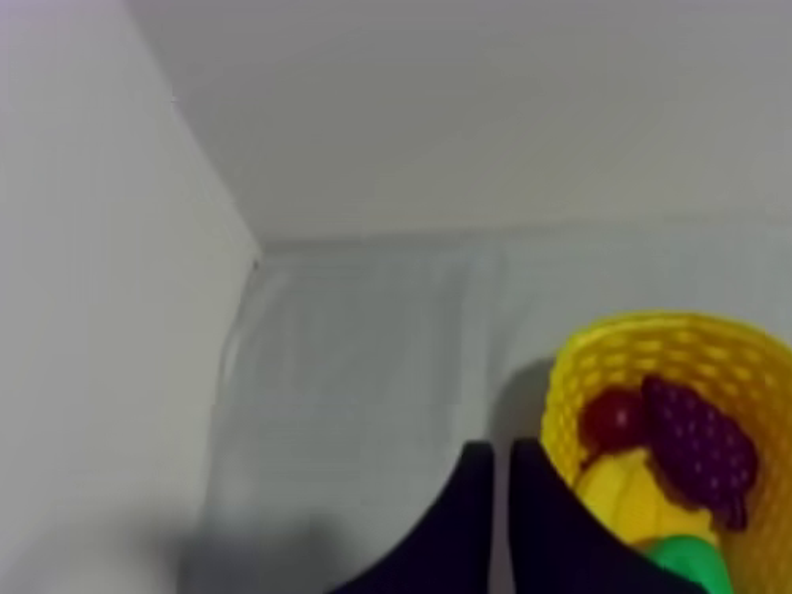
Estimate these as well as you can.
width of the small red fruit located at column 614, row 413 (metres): 0.050
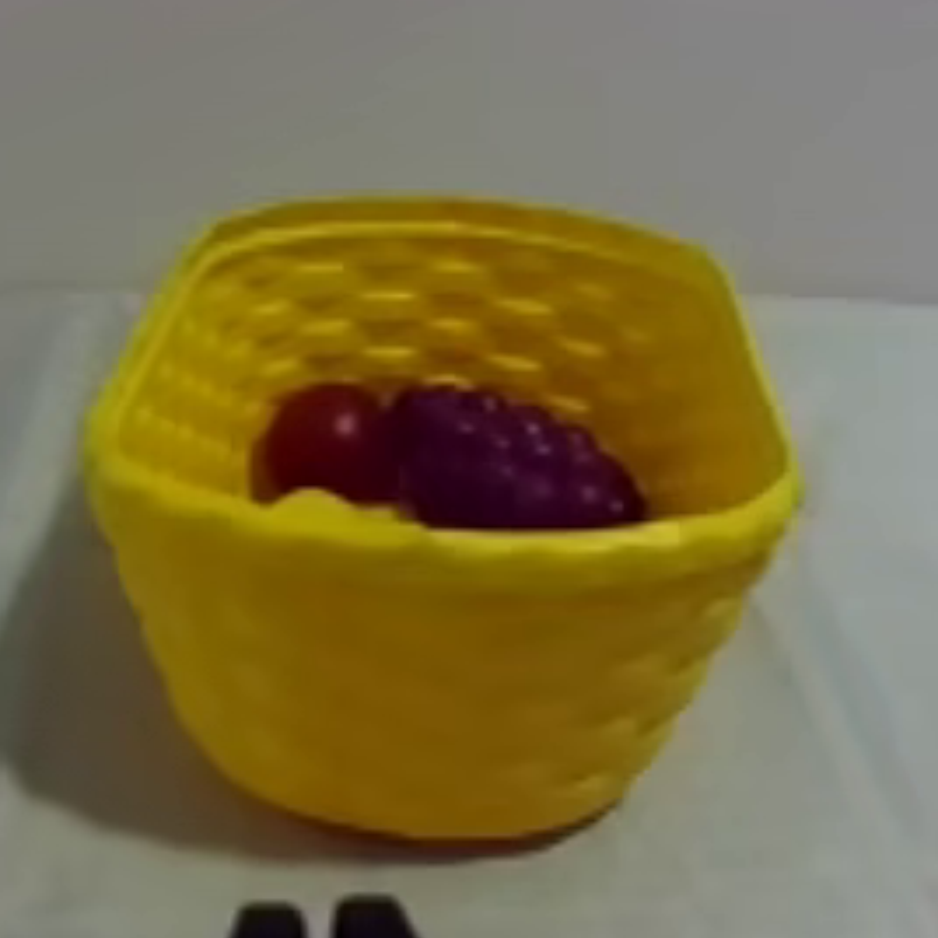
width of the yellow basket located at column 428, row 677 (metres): 0.169
